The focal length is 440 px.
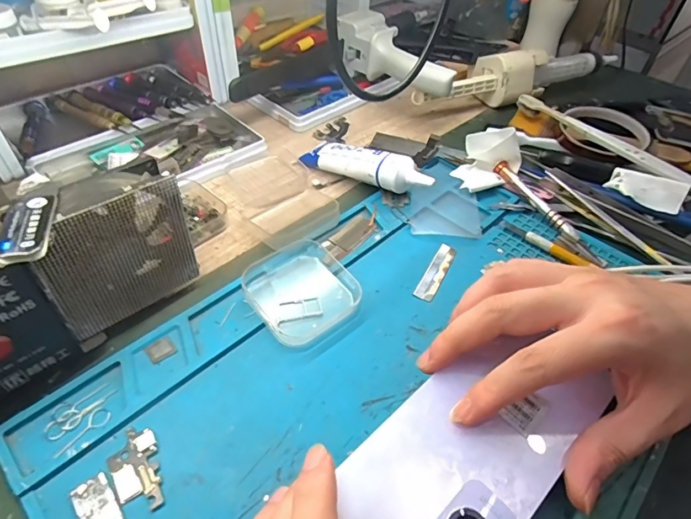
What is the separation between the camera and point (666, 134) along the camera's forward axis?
1.378 feet

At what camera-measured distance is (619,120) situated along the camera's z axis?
430mm

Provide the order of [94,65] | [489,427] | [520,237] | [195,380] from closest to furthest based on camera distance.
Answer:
1. [489,427]
2. [195,380]
3. [520,237]
4. [94,65]

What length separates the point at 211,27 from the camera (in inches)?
16.25

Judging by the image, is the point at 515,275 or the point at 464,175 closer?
the point at 515,275

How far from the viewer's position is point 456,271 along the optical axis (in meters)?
0.31

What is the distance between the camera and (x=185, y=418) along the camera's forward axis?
231mm

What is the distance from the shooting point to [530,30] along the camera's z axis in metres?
0.57

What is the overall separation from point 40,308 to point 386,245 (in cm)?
21.3

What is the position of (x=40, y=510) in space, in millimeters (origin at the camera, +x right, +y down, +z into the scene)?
(-138, 113, 198)

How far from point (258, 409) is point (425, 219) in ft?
0.62

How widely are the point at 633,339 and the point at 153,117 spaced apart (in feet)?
1.33

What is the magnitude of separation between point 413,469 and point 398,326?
0.09 m

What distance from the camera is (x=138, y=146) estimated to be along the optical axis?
1.316 ft

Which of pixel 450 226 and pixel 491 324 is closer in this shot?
pixel 491 324

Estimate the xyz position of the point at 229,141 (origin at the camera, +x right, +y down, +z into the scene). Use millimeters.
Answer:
(-110, -112, 419)

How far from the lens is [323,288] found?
29.0 centimetres

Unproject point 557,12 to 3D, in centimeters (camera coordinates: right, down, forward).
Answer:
(25.3, -29.4, 52.4)

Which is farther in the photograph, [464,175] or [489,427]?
[464,175]

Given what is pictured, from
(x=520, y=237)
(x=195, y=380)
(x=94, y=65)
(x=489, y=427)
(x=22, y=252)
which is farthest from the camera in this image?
(x=94, y=65)

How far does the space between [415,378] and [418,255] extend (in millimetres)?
98

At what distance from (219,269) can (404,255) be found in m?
0.13

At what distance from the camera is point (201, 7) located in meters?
0.40
